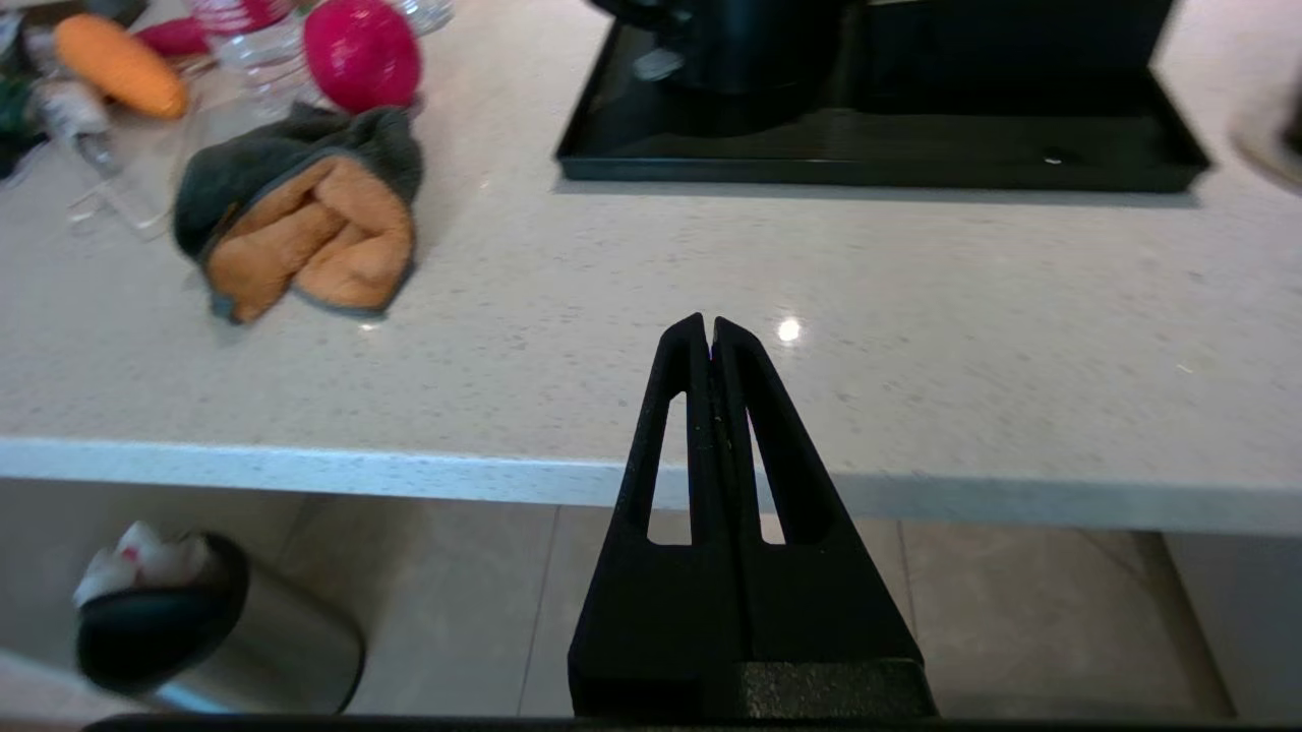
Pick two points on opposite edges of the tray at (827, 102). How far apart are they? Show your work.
Actual span ≈ 36.4 cm
Endpoints: (581, 97), (1175, 110)
Span in pixels = √((1175 − 581)² + (110 − 97)²) = 594 px
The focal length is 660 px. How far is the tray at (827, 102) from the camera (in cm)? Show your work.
Distance = focal length × actual span ÷ span in pixels = 660 × 36.4 ÷ 594 = 40.4 cm
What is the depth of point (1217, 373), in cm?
29.1
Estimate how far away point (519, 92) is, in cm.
48.6
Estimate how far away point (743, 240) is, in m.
0.37
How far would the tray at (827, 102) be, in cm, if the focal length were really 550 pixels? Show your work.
Distance = focal length × actual span ÷ span in pixels = 550 × 36.4 ÷ 594 = 33.7 cm
